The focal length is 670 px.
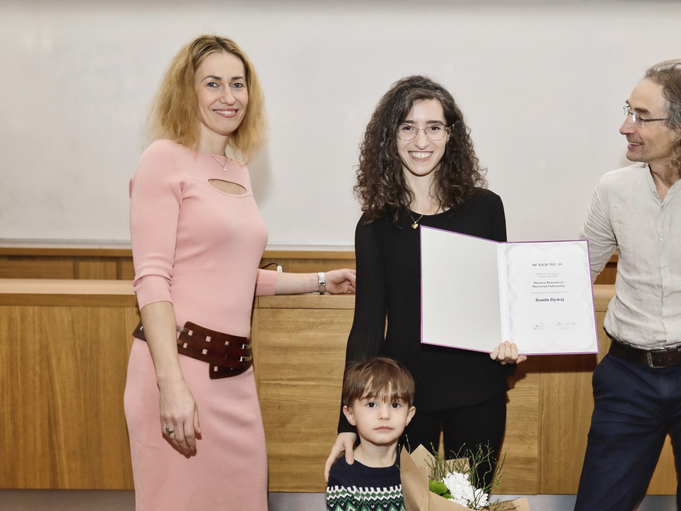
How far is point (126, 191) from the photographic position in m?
3.93

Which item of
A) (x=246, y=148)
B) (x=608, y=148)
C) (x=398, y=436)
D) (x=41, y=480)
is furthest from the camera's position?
(x=608, y=148)

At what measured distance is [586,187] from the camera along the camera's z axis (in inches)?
146

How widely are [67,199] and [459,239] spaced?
3006 millimetres

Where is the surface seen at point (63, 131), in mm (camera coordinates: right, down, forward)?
(-1542, -691, 3994)

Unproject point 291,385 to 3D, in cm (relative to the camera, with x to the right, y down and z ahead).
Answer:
(-16, 44, 228)

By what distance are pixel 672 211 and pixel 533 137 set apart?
214 cm

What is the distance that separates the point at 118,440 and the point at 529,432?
1394 mm

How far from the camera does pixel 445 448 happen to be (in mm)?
1621

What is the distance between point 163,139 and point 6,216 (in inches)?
107

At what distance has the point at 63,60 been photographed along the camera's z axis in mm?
3969

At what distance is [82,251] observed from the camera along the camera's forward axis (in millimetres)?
3979

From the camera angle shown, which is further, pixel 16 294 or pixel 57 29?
pixel 57 29

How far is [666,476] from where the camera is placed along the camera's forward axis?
2.15 m

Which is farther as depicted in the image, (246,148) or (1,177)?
(1,177)

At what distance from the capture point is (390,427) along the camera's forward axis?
1489 millimetres

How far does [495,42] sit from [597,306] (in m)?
2.10

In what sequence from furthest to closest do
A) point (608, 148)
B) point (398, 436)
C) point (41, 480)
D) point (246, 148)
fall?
point (608, 148), point (41, 480), point (246, 148), point (398, 436)

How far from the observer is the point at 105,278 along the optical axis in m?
4.03

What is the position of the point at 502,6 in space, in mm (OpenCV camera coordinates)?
(901, -1385, 3689)

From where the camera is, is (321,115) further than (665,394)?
Yes

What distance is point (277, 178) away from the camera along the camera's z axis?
3918 mm

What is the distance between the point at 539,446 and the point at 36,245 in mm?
3120
